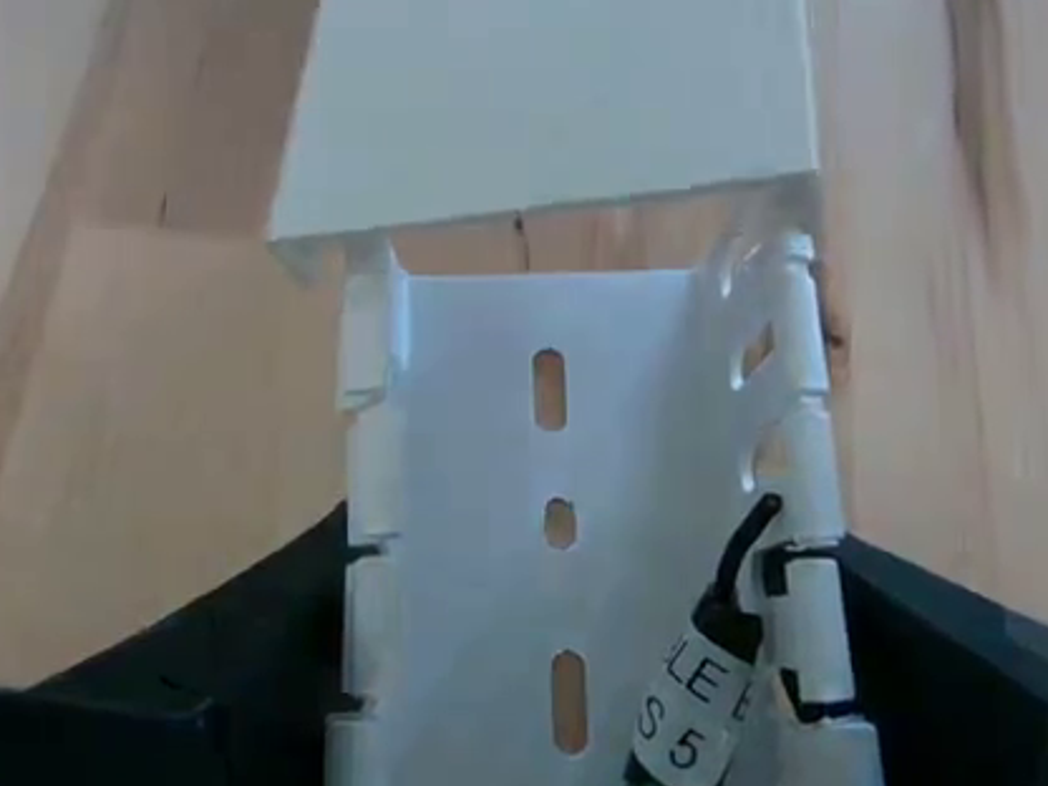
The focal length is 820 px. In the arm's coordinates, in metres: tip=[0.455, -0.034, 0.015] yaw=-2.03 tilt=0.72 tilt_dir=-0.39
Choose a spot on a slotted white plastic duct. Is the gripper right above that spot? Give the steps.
Slotted white plastic duct: pixel (550, 527)
Where the gripper would land: (571, 549)
Error right in the picture: about -0.003 m
Error up in the picture: about 0.001 m
Picture right, in the arm's axes = (cos(yaw), sin(yaw)) = (cos(-2.03), sin(-2.03)) = (-0.443, -0.896)
Picture up, in the arm's axes = (-sin(yaw), cos(yaw)) = (0.896, -0.443)
Move = error right * picture right + error up * picture up = -0.003 * (-0.443, -0.896) + 0.001 * (0.896, -0.443) = (0.002, 0.002) m
Target = tip + move = (0.455, -0.034) + (0.002, 0.002) = (0.457, -0.032) m
Length of the move = sqrt(0.002^2 + 0.002^2) = 0.003 m
Lined up (within 0.02 m)? 0.003 < 0.02, so yes
